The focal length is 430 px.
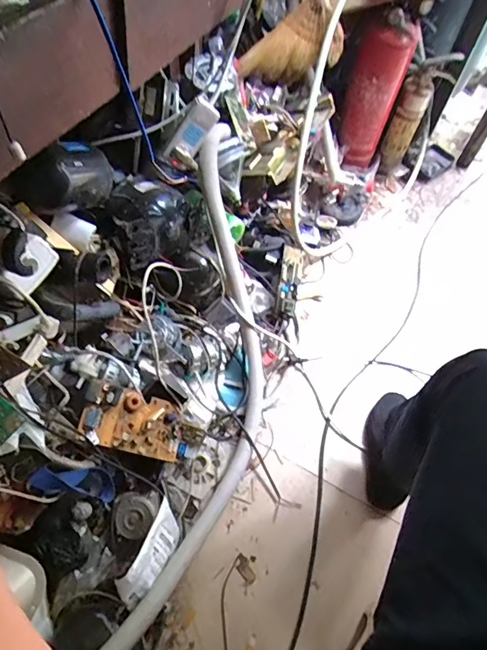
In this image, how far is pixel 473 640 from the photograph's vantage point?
1.388 ft

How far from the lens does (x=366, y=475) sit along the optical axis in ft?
3.069

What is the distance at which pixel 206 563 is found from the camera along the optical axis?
81.8 centimetres

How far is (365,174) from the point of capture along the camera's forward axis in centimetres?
134.8

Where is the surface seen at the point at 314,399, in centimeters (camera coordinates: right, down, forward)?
(16.5, 17.4, 101.2)

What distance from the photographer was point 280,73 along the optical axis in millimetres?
1071

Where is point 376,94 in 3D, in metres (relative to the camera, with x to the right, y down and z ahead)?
(0.357, -0.618, 1.161)

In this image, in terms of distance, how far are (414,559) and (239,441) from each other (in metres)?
0.503

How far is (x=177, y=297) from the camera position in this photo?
0.962 meters

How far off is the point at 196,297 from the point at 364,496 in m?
0.570

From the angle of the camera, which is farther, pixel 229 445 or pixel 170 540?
pixel 229 445

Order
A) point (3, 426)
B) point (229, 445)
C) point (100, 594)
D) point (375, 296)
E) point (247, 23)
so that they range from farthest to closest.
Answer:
point (375, 296) > point (247, 23) > point (229, 445) > point (100, 594) > point (3, 426)

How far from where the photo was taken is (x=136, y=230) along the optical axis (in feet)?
2.668

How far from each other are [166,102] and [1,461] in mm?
695

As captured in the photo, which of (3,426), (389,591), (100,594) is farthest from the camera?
(100,594)

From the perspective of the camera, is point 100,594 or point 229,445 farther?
point 229,445

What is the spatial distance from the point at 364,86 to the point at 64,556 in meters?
1.264

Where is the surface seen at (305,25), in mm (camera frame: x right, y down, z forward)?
(143, -696, 1004)

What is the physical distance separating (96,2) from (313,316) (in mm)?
818

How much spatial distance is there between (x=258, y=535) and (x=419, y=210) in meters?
1.077

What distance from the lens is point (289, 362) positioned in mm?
1023

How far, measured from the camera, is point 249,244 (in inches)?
43.19

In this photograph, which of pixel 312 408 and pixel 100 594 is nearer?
pixel 100 594
